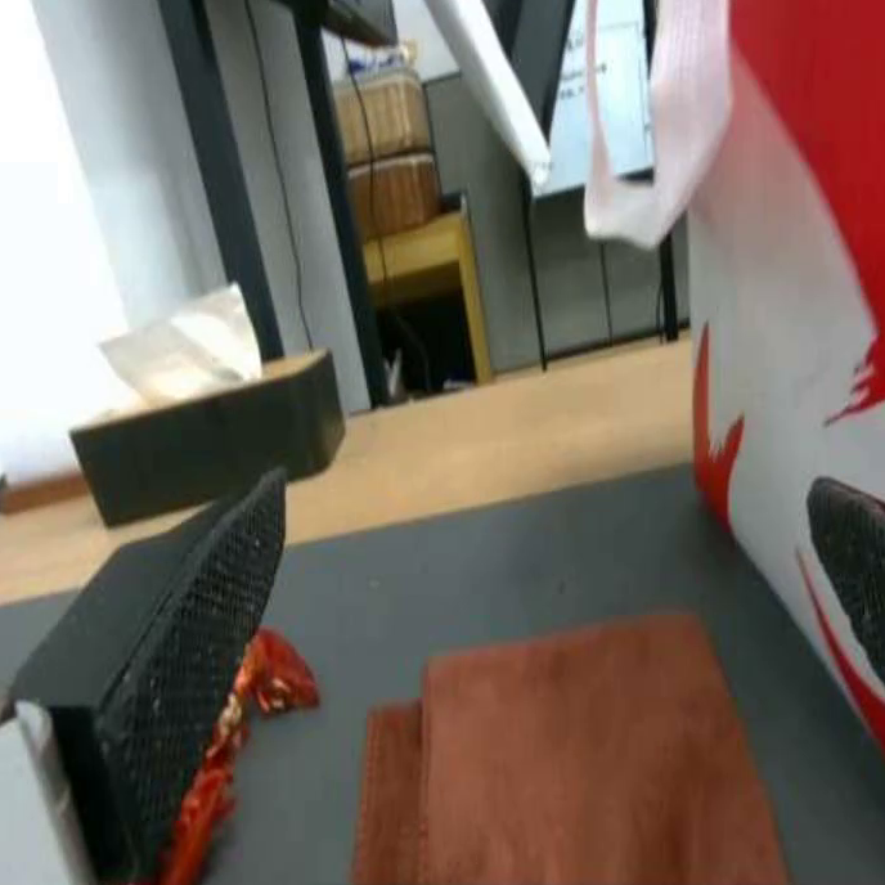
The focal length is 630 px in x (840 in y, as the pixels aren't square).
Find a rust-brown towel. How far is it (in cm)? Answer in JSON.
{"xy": [582, 758], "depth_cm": 23.9}
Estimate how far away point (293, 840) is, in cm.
26.3
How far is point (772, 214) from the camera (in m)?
0.207
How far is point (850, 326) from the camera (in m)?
0.183
